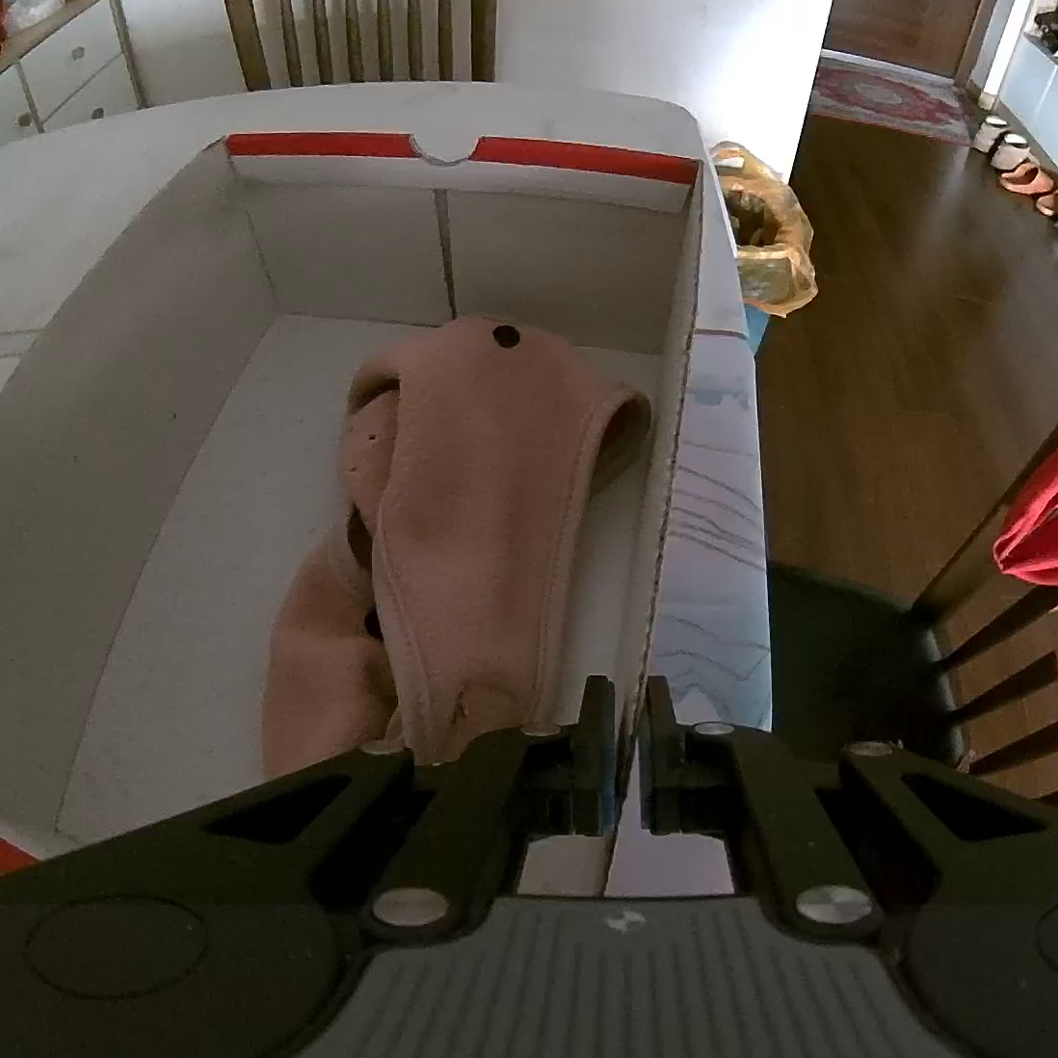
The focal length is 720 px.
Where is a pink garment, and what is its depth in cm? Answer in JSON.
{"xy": [418, 629], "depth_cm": 20.1}
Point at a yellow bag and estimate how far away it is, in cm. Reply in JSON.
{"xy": [772, 229], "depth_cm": 122.6}
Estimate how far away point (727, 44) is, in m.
1.023
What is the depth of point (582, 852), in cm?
20.5
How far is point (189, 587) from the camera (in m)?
0.247
